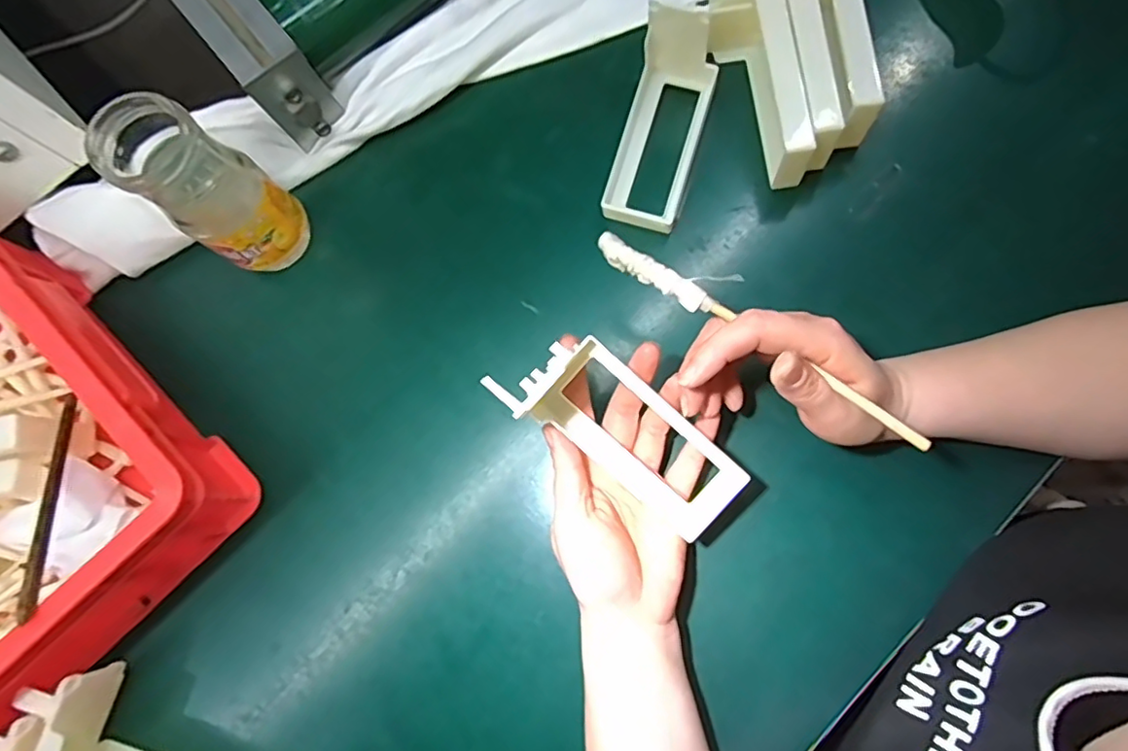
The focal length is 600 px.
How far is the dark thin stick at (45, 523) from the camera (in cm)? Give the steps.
Edges: (71, 394), (22, 625)
Real span: about 13.5 cm
Span in the image = sqrt((71 - 22)^2 + (625 - 394)^2) = 236 px
Depth = focal length * real span / span in the image = 600 * 13.5 / 236 = 34.3 cm
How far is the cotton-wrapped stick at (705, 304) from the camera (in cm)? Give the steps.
Edges: (597, 240), (931, 443)
Real span: about 20.5 cm
Span in the image = sqrt((931 - 597)^2 + (443 - 240)^2) = 391 px
Depth = focal length * real span / span in the image = 600 * 20.5 / 391 = 31.5 cm
